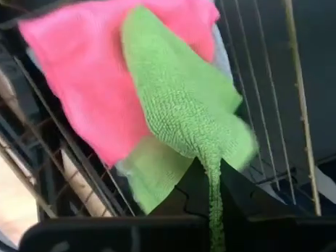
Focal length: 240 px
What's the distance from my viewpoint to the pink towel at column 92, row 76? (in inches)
Looks like 8.0 inches.
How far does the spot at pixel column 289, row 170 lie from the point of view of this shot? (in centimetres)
It's about 32.7 centimetres away.
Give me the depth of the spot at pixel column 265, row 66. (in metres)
Looks like 0.273 metres.
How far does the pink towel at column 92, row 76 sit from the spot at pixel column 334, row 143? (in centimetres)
They're about 32.9 centimetres apart.
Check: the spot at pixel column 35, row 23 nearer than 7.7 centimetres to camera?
No
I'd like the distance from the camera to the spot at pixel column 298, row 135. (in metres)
That's 0.307 metres.
